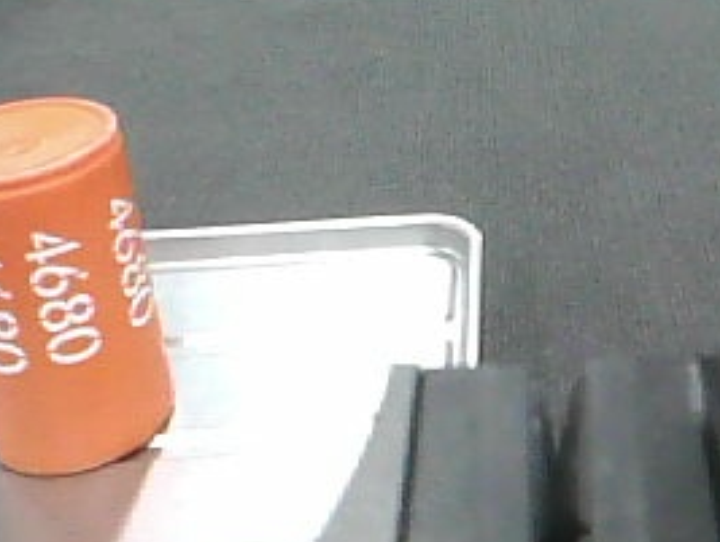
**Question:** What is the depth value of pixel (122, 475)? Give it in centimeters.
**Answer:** The estimated depth of pixel (122, 475) from the camera is 34.8cm.

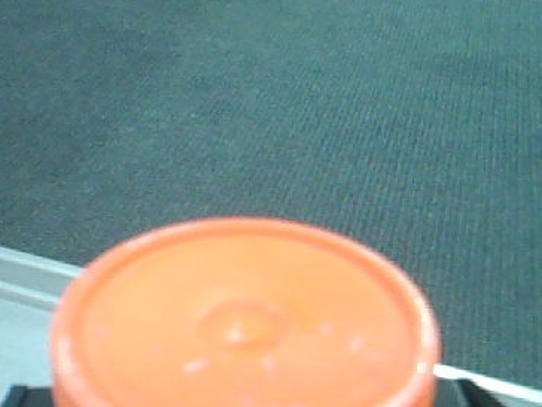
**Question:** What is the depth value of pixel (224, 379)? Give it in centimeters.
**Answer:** The estimated depth of pixel (224, 379) from the camera is 7.5cm.

